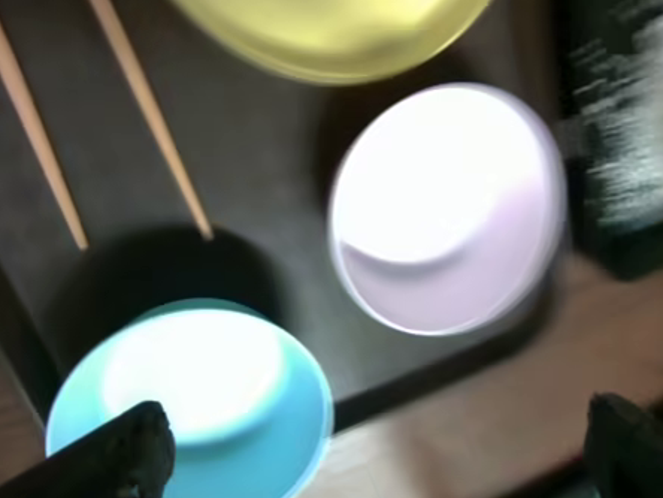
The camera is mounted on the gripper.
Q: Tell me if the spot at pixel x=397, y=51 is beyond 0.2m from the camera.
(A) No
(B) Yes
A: B
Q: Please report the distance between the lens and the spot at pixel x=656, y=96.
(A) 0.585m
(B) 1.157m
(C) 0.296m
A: C
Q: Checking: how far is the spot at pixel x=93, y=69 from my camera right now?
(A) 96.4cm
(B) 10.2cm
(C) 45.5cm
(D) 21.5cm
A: D
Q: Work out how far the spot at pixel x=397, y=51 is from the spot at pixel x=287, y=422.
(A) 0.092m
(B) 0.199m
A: B
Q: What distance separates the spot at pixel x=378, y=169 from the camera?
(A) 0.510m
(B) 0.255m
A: B
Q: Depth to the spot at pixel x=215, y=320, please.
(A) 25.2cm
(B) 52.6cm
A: A
